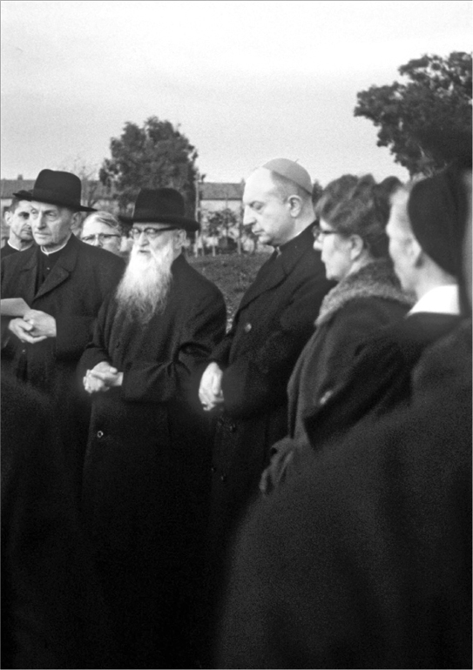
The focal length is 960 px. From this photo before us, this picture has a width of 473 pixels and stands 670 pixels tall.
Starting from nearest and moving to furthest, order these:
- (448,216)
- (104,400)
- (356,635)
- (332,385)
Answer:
1. (356,635)
2. (448,216)
3. (332,385)
4. (104,400)

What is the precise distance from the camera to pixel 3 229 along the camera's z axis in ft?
12.2

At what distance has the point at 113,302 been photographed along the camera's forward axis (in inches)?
139

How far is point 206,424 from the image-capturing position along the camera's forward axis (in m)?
3.22

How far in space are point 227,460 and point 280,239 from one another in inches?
28.5

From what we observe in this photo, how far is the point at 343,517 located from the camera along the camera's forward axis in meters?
1.29

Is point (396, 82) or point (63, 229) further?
point (63, 229)

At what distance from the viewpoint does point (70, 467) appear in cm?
345

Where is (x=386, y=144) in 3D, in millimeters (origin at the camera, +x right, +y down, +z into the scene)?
(448, -569, 2869)

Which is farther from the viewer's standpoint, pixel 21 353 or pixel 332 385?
pixel 21 353

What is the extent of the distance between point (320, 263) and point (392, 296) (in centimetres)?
28

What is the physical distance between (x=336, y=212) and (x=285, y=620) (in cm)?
166

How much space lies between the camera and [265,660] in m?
1.30

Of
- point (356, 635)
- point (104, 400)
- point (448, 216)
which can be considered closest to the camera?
point (356, 635)

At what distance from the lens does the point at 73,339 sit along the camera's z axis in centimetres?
353

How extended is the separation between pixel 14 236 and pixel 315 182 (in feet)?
4.55

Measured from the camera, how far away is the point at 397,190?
269 centimetres

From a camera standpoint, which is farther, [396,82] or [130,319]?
[130,319]

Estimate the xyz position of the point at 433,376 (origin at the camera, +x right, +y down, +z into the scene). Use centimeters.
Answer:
(52, 11, 252)

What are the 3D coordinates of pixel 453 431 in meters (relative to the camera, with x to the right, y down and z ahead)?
(0.31, 0.14, 1.38)

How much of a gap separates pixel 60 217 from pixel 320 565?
8.31ft

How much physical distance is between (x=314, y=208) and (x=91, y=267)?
1.07 metres

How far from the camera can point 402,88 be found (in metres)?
2.89
